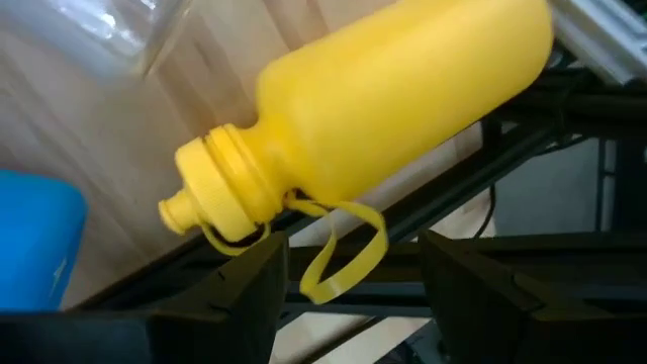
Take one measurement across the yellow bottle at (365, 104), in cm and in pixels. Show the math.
True size: about 19.1 cm
Edges: (160, 203), (549, 17)
Size in the image = sqrt((549 - 160)^2 + (203 - 17)^2) = 431 px
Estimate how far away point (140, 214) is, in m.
0.167
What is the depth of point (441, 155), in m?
0.236
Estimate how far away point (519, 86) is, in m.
0.160
